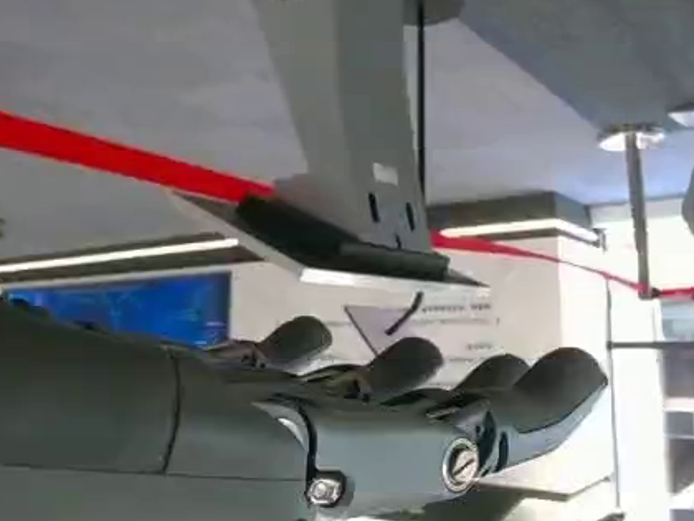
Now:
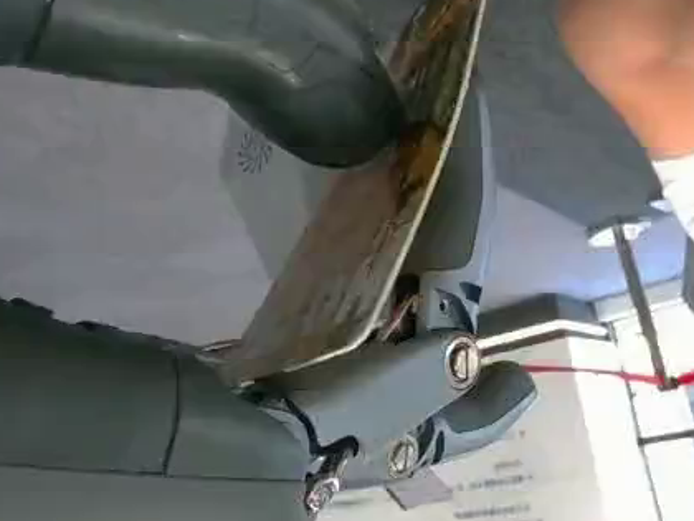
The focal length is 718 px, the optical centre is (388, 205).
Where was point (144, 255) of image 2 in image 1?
[155, 86]
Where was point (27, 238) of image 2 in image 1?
[39, 50]
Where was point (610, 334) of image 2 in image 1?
[600, 241]
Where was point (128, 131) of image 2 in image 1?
out of view
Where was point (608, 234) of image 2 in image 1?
[620, 140]
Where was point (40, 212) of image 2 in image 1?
[55, 23]
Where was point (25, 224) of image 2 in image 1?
[39, 34]
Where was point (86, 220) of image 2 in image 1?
[101, 40]
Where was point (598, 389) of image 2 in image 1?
[579, 290]
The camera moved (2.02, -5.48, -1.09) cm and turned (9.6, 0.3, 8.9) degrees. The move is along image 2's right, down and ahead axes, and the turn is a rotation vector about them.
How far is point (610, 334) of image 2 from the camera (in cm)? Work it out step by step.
Match in image 1: (600, 241)
Lens distortion: small
With the camera's turn undone = (600, 241) rotated by (-9.6, -0.3, -8.9) degrees = (612, 329)
Disparity in y = 329 − 334 = -5 px, too small to triangulate
Depth ≈ 542.4 cm
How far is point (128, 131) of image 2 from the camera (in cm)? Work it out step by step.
Match in image 1: out of view, so can't triangulate
Depth ≈ 222.2 cm
